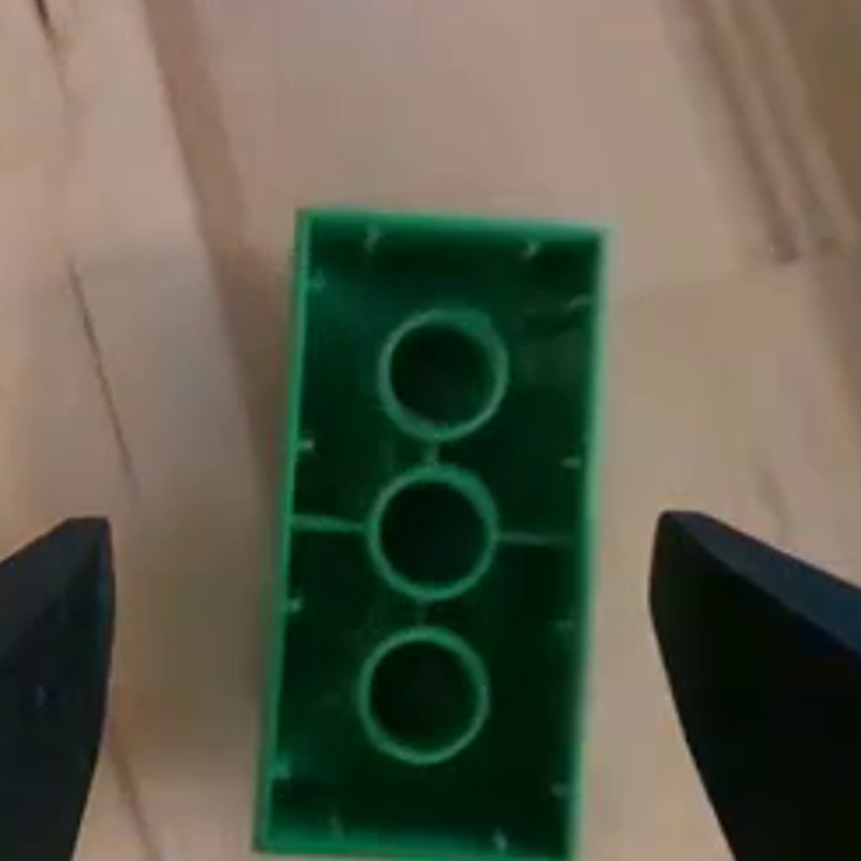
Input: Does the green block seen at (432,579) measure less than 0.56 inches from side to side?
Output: No
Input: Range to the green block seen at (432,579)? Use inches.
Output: 4.6 inches
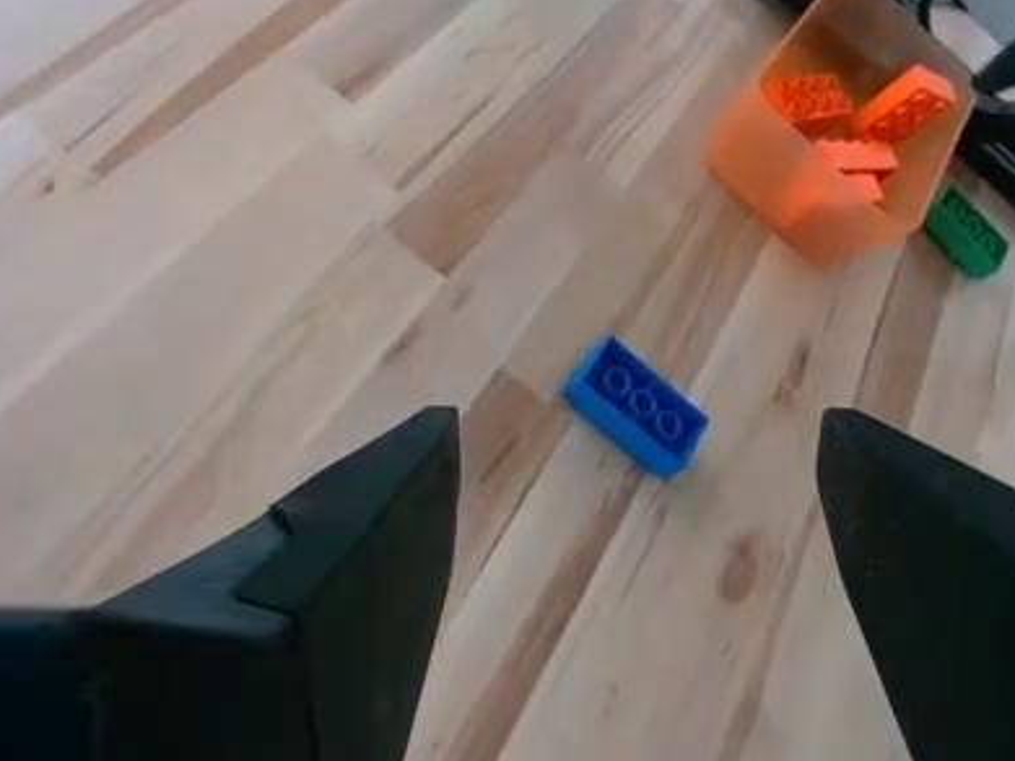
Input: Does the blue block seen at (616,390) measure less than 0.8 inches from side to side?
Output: No
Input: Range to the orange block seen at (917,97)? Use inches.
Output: 21.7 inches
